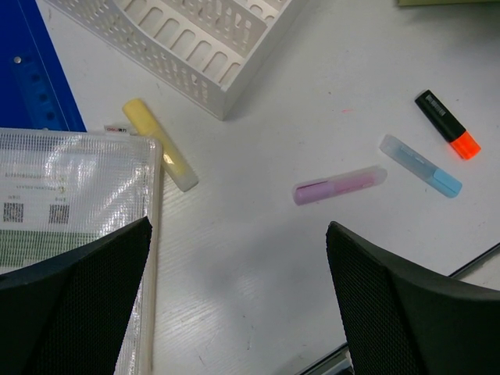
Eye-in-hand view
- how much further forward from the gripper tips to the yellow highlighter at pixel [166, 144]
Measure in cm. Answer in a sentence.
- Depth-wise, along the approach, the yellow highlighter at pixel [166, 144] lies in front of the fingers by 17.6 cm.
- Could you work out how far sideways the hand must move to line up with the yellow highlighter at pixel [166, 144]? Measure in cm. Answer in a sentence.
- The off-center distance of the yellow highlighter at pixel [166, 144] from the gripper centerline is 9.0 cm to the left.
